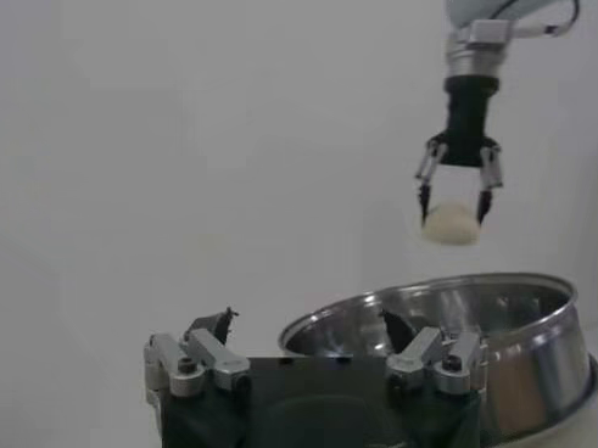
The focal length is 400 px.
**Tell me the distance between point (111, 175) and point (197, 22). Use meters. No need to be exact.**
0.29

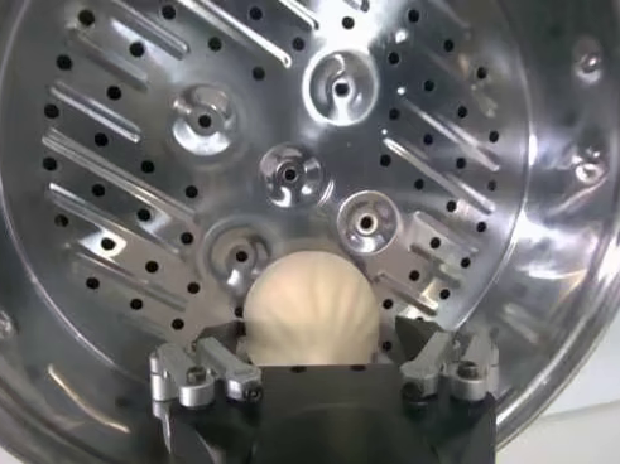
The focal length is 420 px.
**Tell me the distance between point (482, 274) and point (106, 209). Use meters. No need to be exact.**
0.21

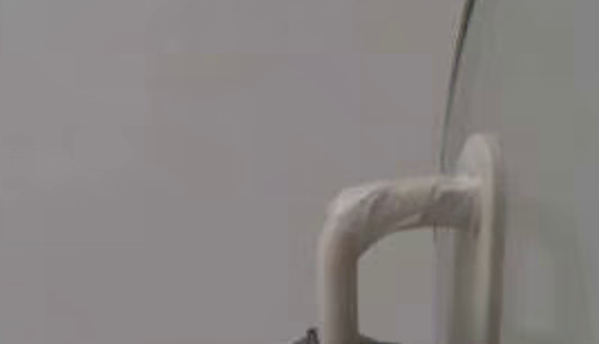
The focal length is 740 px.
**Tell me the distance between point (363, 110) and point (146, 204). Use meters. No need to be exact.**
0.16

